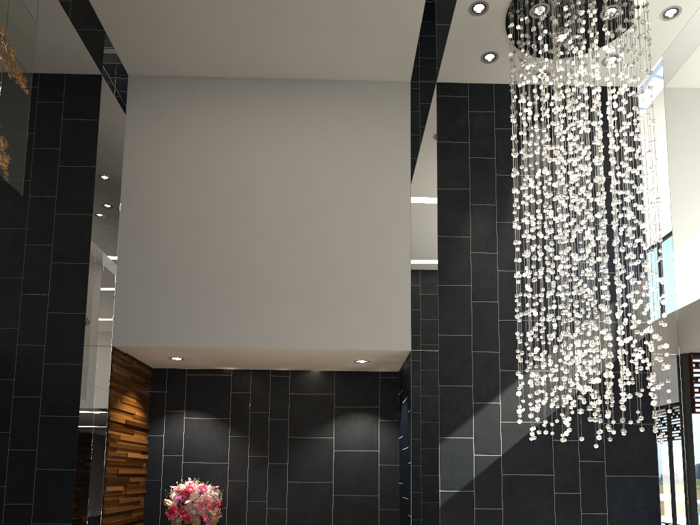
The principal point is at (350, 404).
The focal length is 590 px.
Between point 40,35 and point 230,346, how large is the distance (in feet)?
12.3

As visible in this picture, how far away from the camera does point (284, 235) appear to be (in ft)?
21.3

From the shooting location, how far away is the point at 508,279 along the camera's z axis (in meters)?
6.49

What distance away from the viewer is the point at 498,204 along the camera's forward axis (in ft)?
21.6

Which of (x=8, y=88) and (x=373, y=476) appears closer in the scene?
(x=8, y=88)

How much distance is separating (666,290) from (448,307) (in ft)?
7.94

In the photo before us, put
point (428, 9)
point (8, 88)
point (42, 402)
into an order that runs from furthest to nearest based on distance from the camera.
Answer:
point (42, 402)
point (428, 9)
point (8, 88)

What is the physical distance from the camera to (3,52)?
16.4 feet

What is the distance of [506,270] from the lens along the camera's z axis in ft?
21.3

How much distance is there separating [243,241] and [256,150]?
42.4 inches

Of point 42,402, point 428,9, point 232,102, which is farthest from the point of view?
point 232,102

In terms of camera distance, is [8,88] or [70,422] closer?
[8,88]

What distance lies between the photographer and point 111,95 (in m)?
6.66

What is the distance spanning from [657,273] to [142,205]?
5223 millimetres

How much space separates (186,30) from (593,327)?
4995 mm

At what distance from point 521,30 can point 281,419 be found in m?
4.95

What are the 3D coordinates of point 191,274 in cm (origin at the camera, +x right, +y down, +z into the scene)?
(-173, -141, 642)

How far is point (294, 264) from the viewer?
646 centimetres

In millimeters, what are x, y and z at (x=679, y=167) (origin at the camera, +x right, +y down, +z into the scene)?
(3740, -2687, 6684)

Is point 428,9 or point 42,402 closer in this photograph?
point 428,9

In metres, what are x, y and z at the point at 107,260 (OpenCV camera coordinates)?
(-2.64, -1.56, 6.43)

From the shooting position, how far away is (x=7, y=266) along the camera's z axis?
6.40m

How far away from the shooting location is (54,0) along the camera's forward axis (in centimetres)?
565
